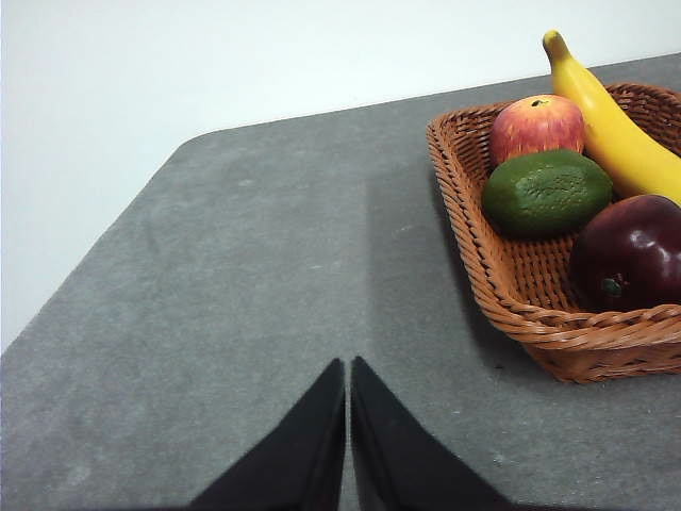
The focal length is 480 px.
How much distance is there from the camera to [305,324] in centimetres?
32.1

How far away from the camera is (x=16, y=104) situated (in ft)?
2.31

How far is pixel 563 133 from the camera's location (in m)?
0.35

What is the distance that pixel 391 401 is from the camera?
9.7 cm

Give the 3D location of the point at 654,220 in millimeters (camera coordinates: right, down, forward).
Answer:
(150, -17, 238)

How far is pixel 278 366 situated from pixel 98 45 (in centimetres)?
59.8

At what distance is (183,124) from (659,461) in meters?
0.70

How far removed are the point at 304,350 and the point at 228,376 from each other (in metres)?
0.05

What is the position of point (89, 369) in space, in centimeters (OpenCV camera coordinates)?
(-17.0, 7.5, 32.0)

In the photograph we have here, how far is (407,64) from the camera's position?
681mm

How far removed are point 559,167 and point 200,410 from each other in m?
0.27

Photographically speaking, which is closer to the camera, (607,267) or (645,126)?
(607,267)

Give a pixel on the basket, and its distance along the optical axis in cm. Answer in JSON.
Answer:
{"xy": [500, 279], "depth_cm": 23.0}

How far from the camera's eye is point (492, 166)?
39.7 centimetres

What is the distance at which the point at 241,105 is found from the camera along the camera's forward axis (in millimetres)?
712

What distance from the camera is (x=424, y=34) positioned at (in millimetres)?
660

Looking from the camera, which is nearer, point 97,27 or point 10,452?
point 10,452

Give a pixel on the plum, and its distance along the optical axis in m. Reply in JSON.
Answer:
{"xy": [630, 252], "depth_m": 0.239}

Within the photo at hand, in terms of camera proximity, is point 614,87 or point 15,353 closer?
point 15,353
